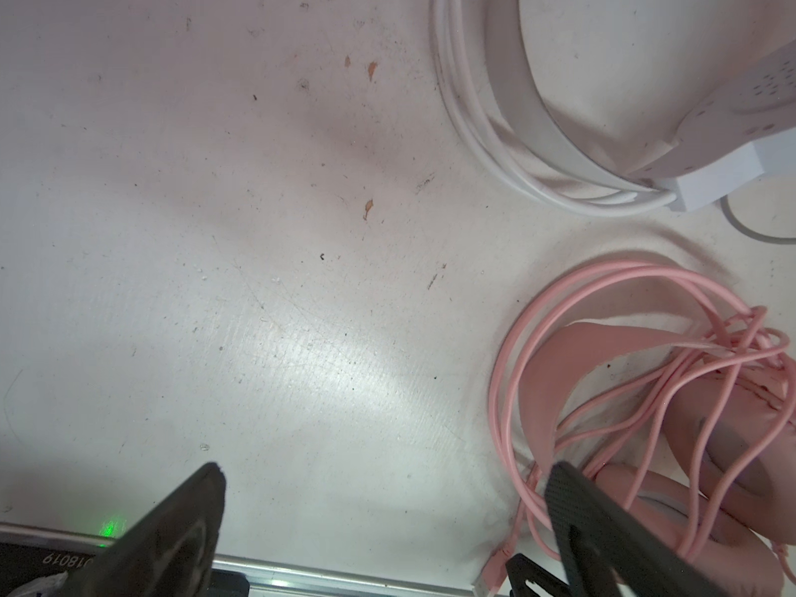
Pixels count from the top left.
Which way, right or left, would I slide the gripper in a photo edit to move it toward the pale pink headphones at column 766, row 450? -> Right.
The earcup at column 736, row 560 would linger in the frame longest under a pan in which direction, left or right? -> Right.
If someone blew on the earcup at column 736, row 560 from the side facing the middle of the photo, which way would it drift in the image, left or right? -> Right.
